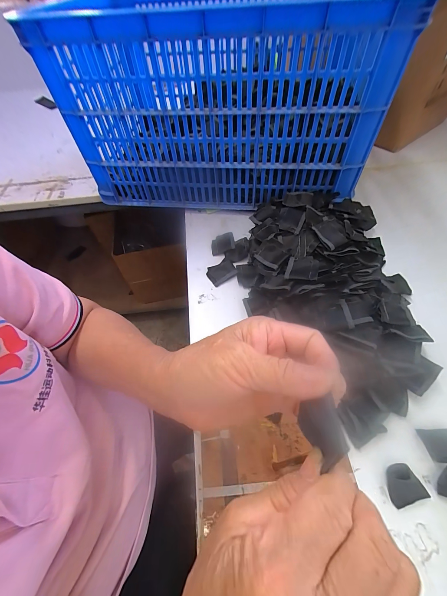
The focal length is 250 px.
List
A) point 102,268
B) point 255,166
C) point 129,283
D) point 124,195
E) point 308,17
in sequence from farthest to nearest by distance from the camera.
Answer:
1. point 102,268
2. point 129,283
3. point 124,195
4. point 255,166
5. point 308,17

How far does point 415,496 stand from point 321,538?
11.44 inches

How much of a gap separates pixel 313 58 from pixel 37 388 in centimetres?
50.5

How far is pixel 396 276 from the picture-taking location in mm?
456

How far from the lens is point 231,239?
20.40 inches

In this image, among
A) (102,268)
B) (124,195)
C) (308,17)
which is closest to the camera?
(308,17)

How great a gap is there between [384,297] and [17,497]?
1.503 feet

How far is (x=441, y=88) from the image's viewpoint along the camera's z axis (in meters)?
0.611

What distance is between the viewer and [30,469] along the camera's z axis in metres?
0.190

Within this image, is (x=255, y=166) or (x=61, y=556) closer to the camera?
(x=61, y=556)

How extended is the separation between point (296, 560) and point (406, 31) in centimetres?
53.2

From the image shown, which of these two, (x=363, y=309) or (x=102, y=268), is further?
(x=102, y=268)

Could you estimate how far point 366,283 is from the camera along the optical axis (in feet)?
1.237

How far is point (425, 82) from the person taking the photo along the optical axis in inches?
22.08

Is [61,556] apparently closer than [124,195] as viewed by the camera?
Yes

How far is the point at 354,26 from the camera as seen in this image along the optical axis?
0.320 metres

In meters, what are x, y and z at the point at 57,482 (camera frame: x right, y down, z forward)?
(-0.133, 0.148, 0.202)

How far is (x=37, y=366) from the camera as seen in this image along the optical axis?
19.1cm

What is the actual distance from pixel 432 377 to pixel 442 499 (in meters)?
0.135

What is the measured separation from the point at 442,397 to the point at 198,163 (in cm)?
55.8

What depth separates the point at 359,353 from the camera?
13.21 inches

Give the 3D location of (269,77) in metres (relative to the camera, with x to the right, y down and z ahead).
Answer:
(0.069, -0.334, 0.380)

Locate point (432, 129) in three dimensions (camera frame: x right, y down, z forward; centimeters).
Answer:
(63.7, -51.4, 76.4)
